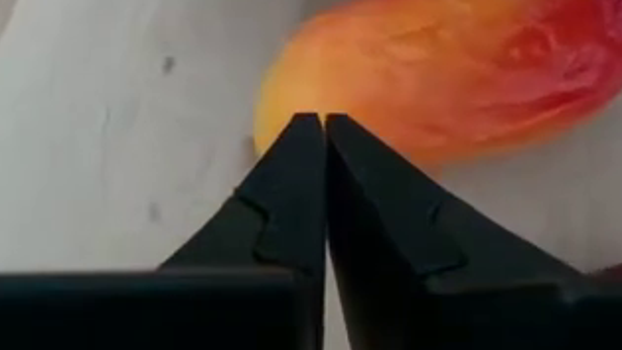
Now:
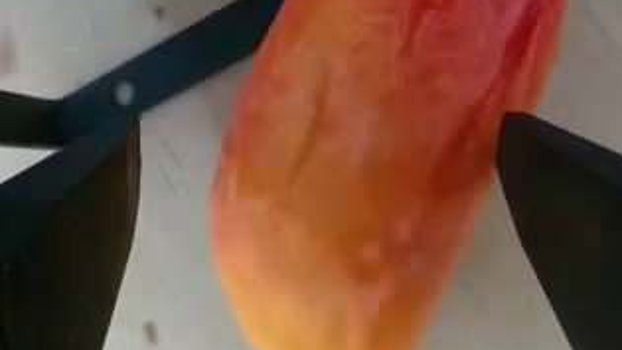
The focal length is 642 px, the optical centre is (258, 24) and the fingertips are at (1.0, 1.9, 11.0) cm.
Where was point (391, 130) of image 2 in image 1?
[463, 72]
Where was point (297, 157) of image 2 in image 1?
[401, 34]
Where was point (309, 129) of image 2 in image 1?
[421, 28]
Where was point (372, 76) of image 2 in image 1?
[480, 40]
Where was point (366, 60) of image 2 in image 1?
[485, 31]
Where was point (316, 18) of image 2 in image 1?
out of view
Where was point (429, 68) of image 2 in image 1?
[509, 65]
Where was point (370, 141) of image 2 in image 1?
[447, 65]
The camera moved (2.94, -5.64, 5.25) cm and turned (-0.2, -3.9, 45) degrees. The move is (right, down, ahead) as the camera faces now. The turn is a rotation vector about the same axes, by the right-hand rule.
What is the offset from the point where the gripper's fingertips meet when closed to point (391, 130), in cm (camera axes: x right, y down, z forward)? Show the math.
Same point in image 1: (463, 72)
Lens distortion: small
Corrected for the turn = (463, 72) rotated by (0.2, 3.9, -45) degrees = (480, -108)
Disparity in y = -108 − 130 = -238 px
Pixels from centre = -108 − 24 = -132 px
Depth = (focal length × move down − pixels from centre × move ahead) ÷ disparity = (642 × (-5.64) − (-132) × 5.25) ÷ (-238) = (-3620.88 − (-693)) ÷ (-238) = -2927.88 ÷ (-238) = 12.3 cm
Right of the camera = (x − centre x) × depth ÷ focal length = (391 − 258) × 12.3 ÷ 642 = 2.5 cm
Down from the camera = (y − centre y) × depth ÷ focal length = (130 − 24) × 12.3 ÷ 642 = 2.0 cm
From the fingertips = (right, down, depth) − fingertips = (2.5, 2.0, 12.3) − (1.0, 1.9, 11.0) = (1.5, 0.1, 1.3) cm
Would the fingertips close on that exact spot? maybe
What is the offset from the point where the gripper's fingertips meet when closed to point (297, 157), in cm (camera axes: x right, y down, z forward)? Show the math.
Same point in image 1: (401, 34)
Lens distortion: small
Corrected for the turn = (401, 34) rotated by (0.2, 3.9, -45) degrees = (407, -90)
Disparity in y = -90 − 157 = -247 px
Pixels from centre = -90 − 24 = -114 px
Depth = (focal length × move down − pixels from centre × move ahead) ÷ disparity = (642 × (-5.64) − (-114) × 5.25) ÷ (-247) = (-3620.88 − (-598.5)) ÷ (-247) = -3022.38 ÷ (-247) = 12.2 cm
Right of the camera = (x − centre x) × depth ÷ focal length = (297 − 258) × 12.2 ÷ 642 = 0.7 cm
Down from the camera = (y − centre y) × depth ÷ focal length = (157 − 24) × 12.2 ÷ 642 = 2.5 cm
From the fingertips = (right, down, depth) − fingertips = (0.7, 2.5, 12.2) − (1.0, 1.9, 11.0) = (-0.3, 0.6, 1.2) cm
Would the fingertips close on that exact spot? maybe
